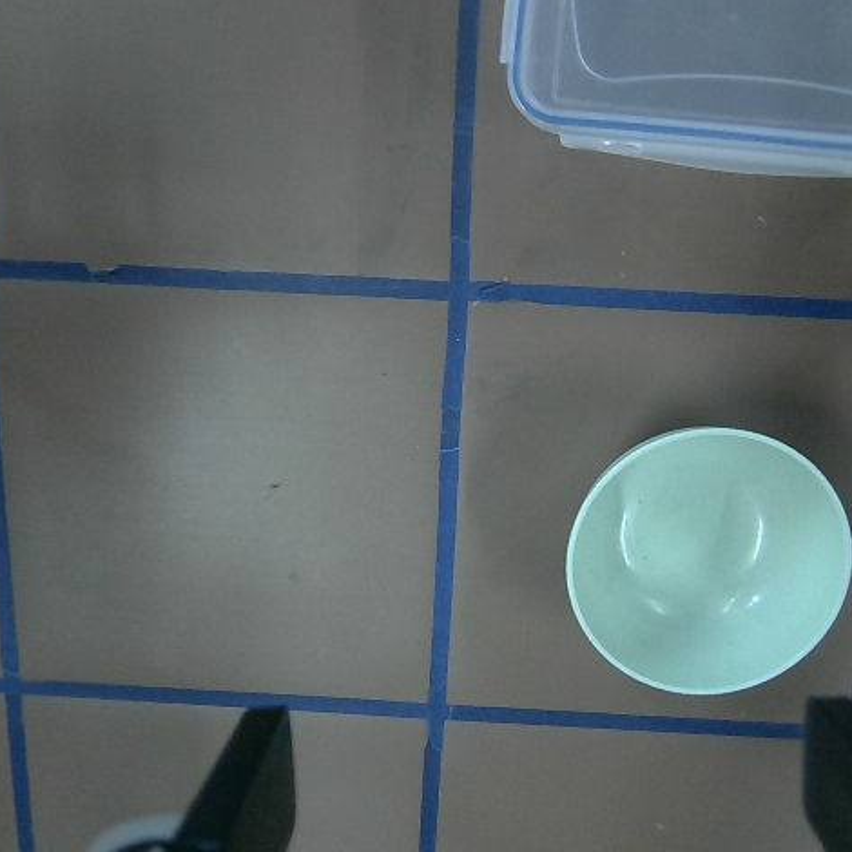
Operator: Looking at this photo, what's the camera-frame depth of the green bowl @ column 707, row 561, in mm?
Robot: 449mm.
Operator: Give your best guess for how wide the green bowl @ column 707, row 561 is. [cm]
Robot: 13.3cm.
